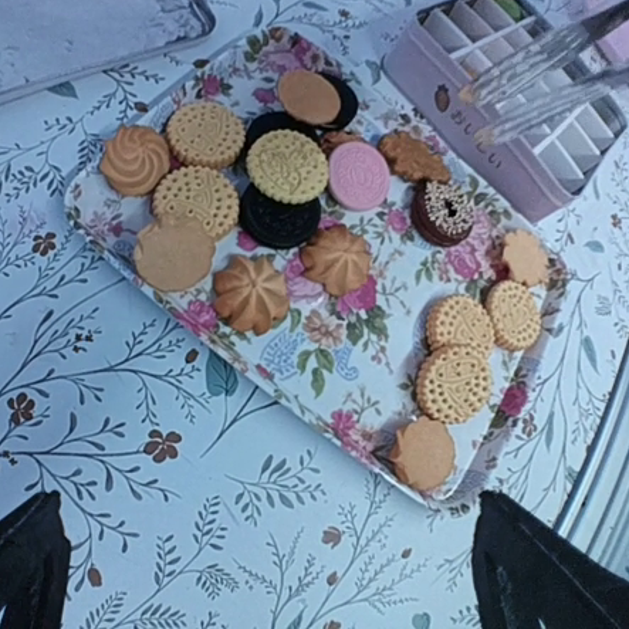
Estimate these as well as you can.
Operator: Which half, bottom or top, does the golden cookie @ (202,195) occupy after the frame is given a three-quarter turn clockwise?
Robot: Bottom
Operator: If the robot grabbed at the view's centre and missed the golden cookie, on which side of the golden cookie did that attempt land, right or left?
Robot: Right
